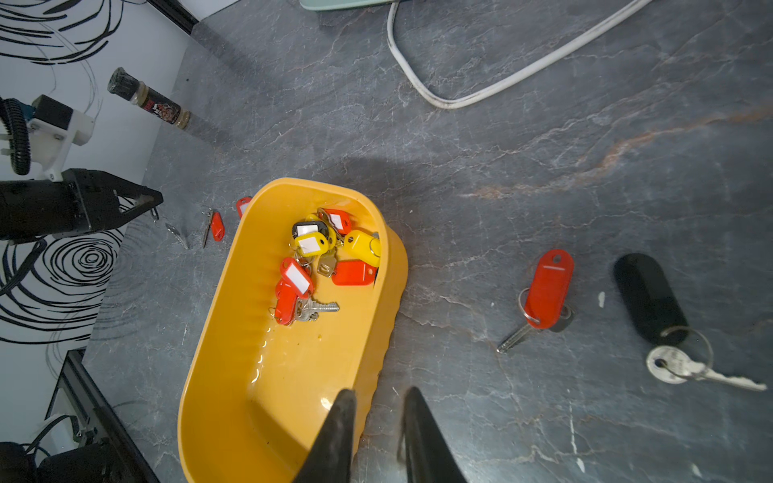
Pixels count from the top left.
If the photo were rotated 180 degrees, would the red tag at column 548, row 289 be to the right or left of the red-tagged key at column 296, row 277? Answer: left
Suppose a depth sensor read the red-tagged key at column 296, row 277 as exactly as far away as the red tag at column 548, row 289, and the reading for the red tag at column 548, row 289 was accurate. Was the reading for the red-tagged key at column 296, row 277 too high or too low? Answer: too low
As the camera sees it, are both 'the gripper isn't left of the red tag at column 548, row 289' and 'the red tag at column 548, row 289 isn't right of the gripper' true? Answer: no
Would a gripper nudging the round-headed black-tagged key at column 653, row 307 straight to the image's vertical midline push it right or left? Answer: left
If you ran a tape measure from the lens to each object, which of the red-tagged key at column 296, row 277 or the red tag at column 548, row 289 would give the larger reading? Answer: the red-tagged key
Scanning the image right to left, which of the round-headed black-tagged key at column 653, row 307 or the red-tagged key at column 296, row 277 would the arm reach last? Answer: the red-tagged key
